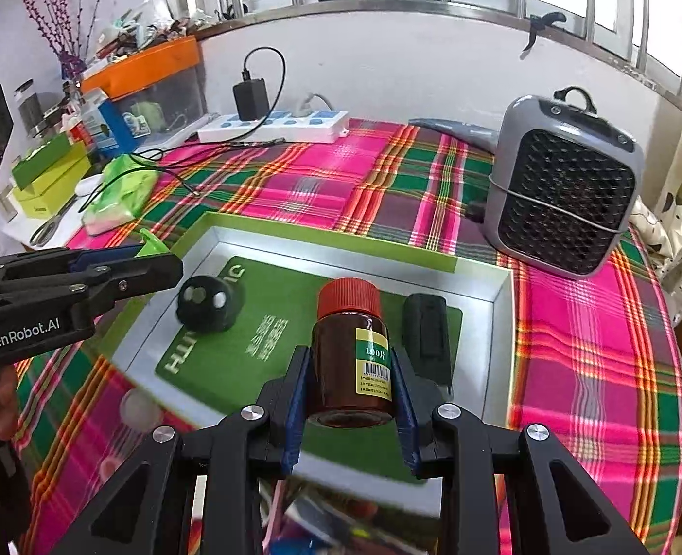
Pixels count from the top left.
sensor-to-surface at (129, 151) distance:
49.9 centimeters
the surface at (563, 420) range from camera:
13.0 centimeters
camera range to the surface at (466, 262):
17.6 centimeters
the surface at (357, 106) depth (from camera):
52.5 centimeters
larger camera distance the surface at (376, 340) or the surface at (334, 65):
the surface at (334, 65)
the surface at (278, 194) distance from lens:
29.7 centimeters
